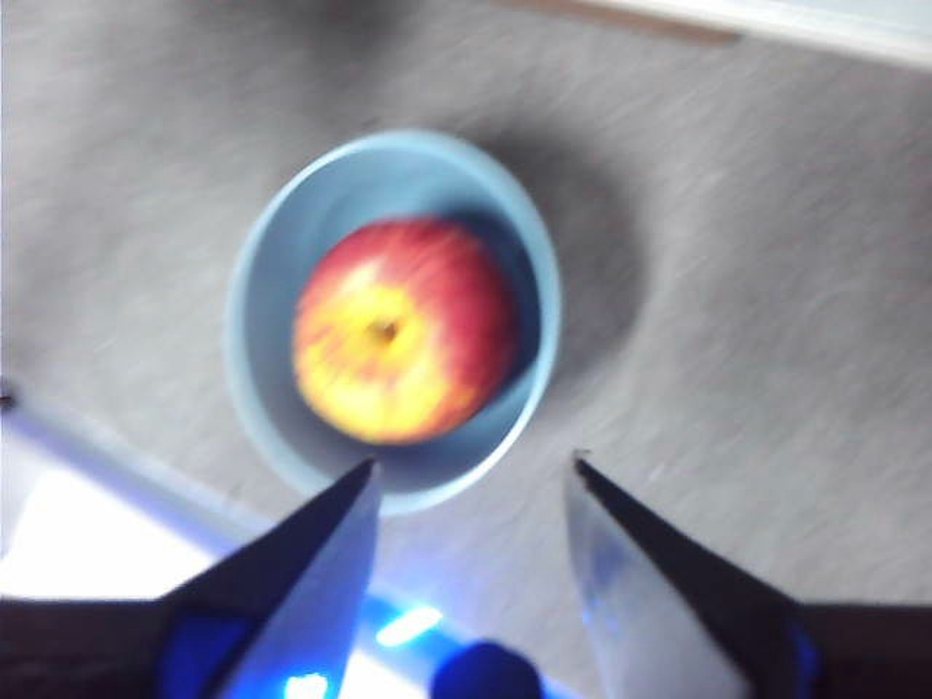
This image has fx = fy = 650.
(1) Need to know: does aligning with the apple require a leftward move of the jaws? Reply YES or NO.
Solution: YES.
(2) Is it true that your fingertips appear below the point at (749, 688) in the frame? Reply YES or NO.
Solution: NO.
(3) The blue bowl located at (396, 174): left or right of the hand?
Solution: Left.
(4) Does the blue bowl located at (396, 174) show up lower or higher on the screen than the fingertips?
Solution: Higher.
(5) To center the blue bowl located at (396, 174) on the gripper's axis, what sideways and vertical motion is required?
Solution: Left 0.027 meters; up 0.047 meters.
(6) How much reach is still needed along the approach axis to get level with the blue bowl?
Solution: Approximately 0.116 meters.
